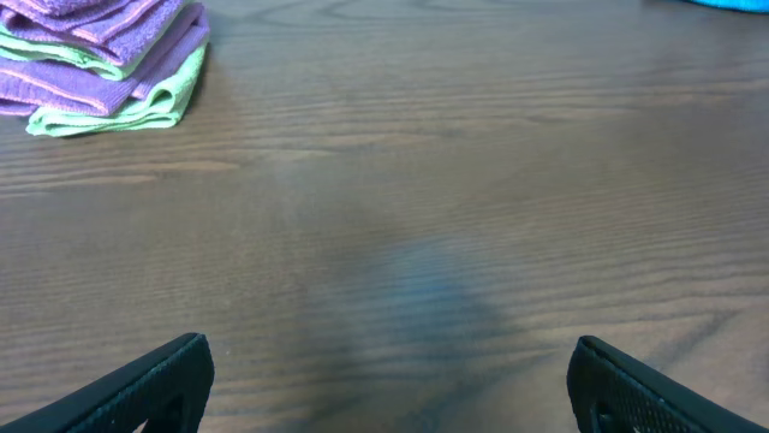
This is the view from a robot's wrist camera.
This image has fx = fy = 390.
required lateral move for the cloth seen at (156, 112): left
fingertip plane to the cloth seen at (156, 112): 24.7 centimeters
